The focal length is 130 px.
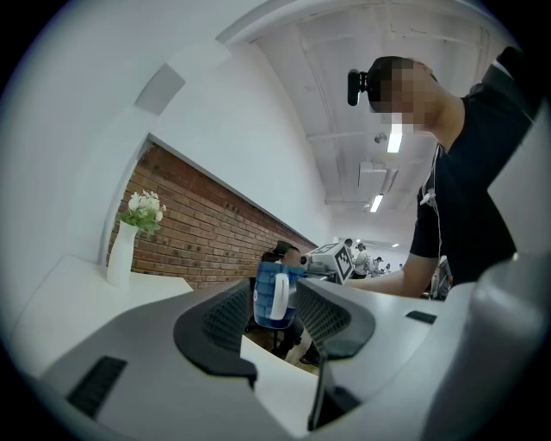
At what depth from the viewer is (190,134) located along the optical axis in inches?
22.65

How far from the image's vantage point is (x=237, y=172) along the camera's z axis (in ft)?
2.999

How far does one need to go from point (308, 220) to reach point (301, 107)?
6.283 feet

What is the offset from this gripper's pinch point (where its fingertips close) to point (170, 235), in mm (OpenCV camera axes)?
(-650, 44, 564)

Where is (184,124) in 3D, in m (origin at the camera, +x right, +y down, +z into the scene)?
(-0.493, -0.521, 0.528)

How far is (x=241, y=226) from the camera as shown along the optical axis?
119.4 centimetres

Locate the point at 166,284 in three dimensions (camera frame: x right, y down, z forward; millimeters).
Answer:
(-491, 294, 451)

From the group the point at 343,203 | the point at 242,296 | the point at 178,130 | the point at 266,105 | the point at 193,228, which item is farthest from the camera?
the point at 343,203

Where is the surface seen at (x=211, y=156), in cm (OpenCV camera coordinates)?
(-39.6, -39.6, 71.5)

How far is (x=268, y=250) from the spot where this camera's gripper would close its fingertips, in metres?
1.537

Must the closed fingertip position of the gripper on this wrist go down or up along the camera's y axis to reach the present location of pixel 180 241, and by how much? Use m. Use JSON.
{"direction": "down", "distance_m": 0.088}

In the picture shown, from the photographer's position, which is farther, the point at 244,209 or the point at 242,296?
the point at 244,209

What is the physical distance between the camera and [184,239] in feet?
2.463

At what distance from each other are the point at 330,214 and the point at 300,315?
4.751m

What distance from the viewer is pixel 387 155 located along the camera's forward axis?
6.422 ft

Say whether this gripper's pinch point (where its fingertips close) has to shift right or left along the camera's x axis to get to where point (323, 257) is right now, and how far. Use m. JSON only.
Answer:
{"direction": "right", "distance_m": 0.080}

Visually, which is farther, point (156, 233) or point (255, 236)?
point (255, 236)

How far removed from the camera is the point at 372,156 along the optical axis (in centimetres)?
212.7

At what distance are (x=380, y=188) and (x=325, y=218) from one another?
1917 millimetres

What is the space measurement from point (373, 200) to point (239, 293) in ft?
12.368

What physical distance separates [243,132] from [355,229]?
4.589 metres

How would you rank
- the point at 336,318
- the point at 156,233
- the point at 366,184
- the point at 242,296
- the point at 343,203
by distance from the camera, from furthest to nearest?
the point at 343,203 > the point at 366,184 > the point at 156,233 > the point at 242,296 > the point at 336,318

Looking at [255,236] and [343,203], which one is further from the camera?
[343,203]

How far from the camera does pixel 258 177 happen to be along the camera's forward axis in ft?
3.703

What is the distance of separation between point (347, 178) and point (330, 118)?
1803mm

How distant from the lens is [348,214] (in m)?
4.355

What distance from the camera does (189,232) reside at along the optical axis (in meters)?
0.780
